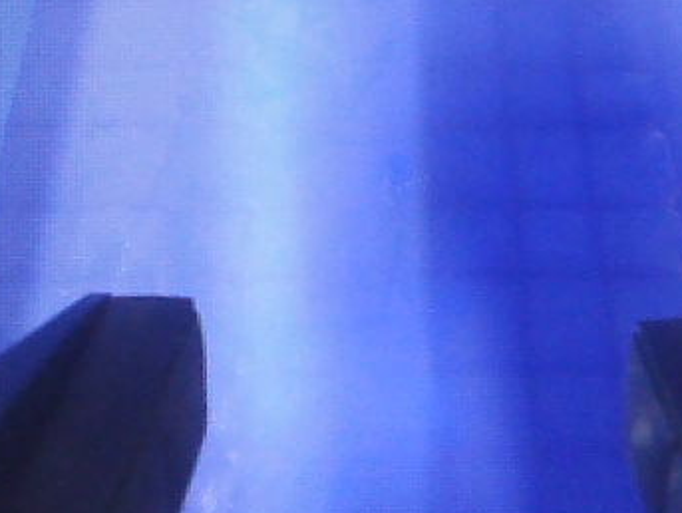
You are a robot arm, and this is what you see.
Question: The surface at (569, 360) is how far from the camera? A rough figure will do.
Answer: About 33 centimeters

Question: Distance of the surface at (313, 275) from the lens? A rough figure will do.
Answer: About 35 centimeters

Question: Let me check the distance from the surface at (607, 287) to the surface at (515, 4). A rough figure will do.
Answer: About 13 centimeters

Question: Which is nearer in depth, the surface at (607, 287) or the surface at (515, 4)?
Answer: The surface at (607, 287)

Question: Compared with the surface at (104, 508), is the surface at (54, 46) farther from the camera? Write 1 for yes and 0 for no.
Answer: 1

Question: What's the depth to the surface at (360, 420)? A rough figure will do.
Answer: About 32 centimeters

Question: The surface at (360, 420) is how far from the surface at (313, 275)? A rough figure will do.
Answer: About 5 centimeters

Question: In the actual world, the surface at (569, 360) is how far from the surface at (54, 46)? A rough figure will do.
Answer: About 23 centimeters

